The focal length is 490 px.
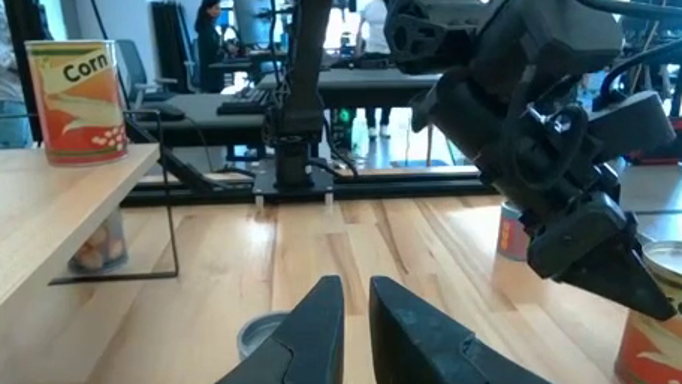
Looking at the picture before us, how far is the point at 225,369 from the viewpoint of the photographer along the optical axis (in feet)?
1.22

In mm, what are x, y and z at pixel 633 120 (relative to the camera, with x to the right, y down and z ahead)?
(192, -47, 327)

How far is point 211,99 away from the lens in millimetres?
1429

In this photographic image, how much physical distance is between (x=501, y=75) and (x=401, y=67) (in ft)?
0.29

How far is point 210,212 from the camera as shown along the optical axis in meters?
0.71

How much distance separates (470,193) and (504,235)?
236mm

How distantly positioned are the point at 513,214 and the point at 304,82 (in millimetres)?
327

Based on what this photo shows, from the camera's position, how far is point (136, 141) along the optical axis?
0.70m

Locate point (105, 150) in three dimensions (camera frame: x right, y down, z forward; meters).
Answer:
(-0.199, -0.035, 0.399)

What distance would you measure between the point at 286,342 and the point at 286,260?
1.630 feet

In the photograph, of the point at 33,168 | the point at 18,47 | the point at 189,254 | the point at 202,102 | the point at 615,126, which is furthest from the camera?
the point at 202,102

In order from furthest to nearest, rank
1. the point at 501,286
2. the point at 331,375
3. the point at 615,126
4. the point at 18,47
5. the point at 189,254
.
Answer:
the point at 18,47 → the point at 189,254 → the point at 501,286 → the point at 615,126 → the point at 331,375

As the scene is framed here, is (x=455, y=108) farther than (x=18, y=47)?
No

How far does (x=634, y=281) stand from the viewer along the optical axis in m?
0.32

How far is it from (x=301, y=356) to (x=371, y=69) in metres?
1.50

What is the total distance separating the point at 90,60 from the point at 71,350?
0.24 metres

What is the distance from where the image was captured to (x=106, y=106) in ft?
1.29

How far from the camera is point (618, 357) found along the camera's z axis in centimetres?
36.6

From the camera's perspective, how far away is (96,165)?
1.292 ft

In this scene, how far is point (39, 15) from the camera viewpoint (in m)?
0.68

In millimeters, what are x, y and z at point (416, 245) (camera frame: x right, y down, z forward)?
(92, 67, 599)

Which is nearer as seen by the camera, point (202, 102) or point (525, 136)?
point (525, 136)
